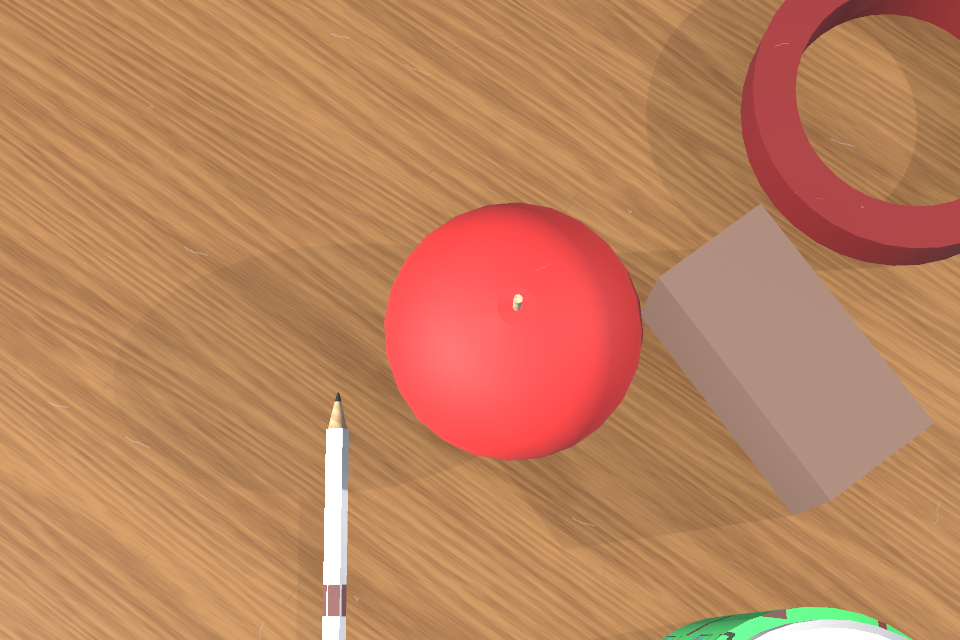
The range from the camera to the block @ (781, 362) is 18.4 in.
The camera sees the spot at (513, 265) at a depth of 17.9 in.
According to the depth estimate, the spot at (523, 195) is 21.0 in from the camera.
